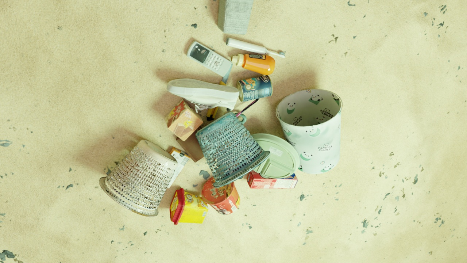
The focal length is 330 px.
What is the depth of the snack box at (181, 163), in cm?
124.0
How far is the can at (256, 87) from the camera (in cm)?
116.5
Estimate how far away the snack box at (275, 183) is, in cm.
138.3
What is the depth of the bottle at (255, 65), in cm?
113.2
